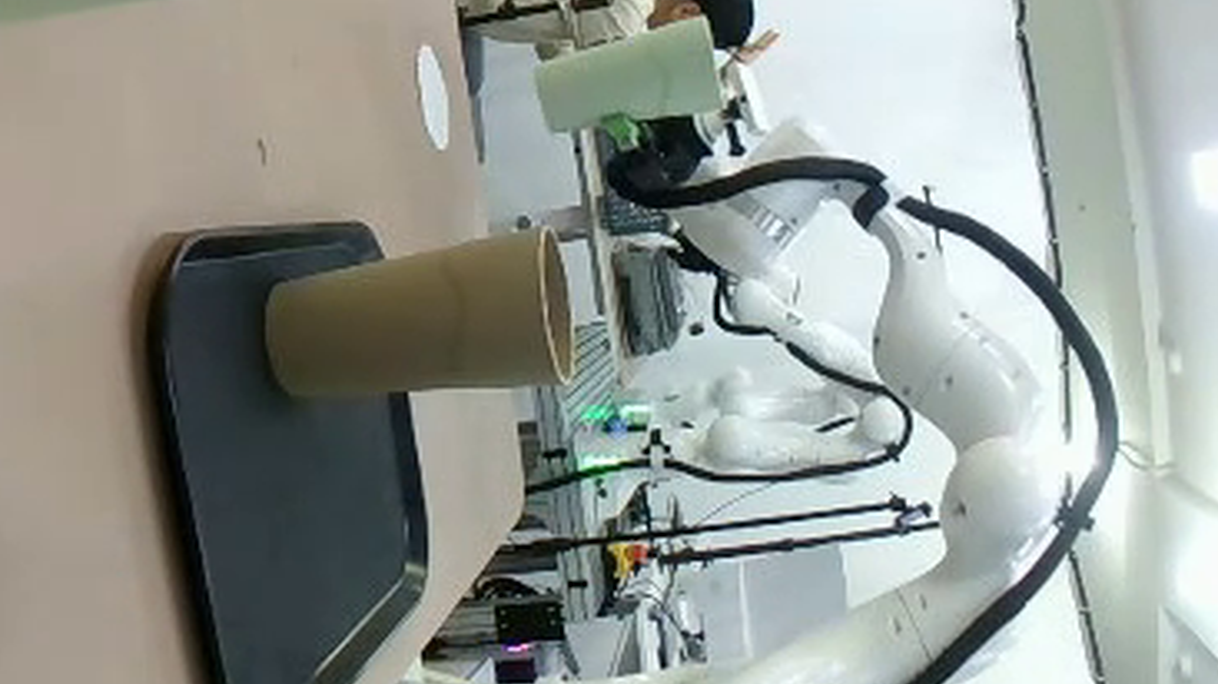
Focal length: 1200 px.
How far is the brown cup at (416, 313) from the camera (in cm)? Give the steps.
True span ≈ 6.7 cm
Opposite edges: (407, 257), (428, 385)
Apparent span = √((428 − 407)² + (385 − 257)²) = 130 px
Distance from the camera = focal length × true span / apparent span = 1200 × 6.7 / 130 = 61.8 cm
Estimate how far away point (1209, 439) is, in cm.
333.8
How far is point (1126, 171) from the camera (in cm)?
386.7
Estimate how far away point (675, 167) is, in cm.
113.5
